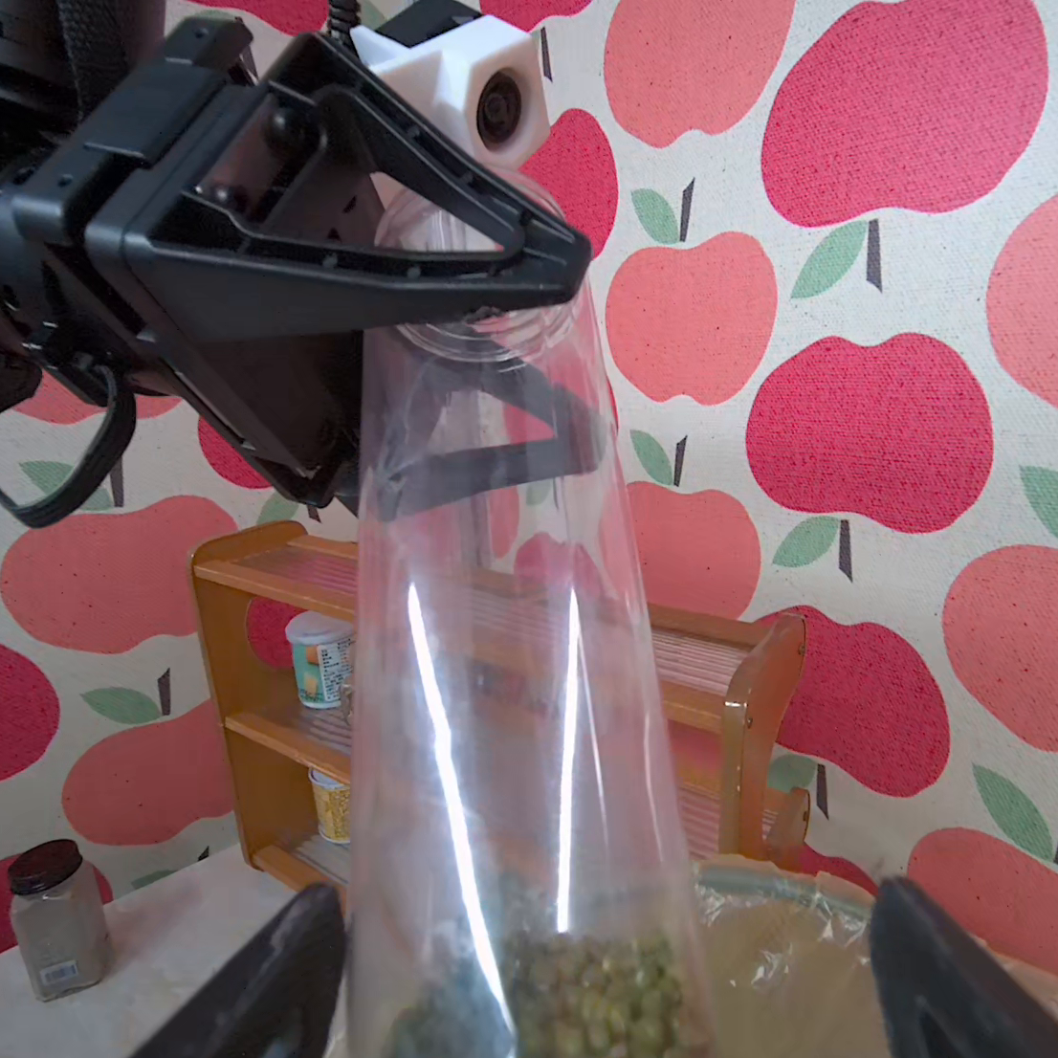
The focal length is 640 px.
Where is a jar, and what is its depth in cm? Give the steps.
Location: (55, 911)
Opposite edges: (41, 844), (75, 991)
Size in pixels = sqrt((75 - 41)^2 + (991 - 844)^2) = 151 px
True size ≈ 11.3 cm
Distance from the camera = focal length * true size / size in pixels = 640 * 11.3 / 151 = 47.9 cm
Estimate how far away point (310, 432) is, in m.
0.16
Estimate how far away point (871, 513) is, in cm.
49.2
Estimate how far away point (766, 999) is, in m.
0.23
